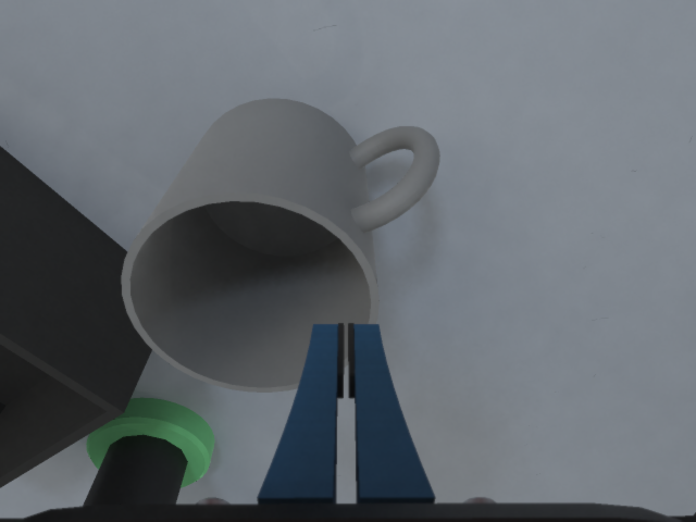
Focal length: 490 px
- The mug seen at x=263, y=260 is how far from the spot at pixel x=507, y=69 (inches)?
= 6.2
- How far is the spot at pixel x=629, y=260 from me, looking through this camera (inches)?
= 11.4
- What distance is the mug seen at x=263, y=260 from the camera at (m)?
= 0.274
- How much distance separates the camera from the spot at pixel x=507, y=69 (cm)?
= 22.8
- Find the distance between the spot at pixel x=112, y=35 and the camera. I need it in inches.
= 8.6
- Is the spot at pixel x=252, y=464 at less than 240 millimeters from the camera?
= no
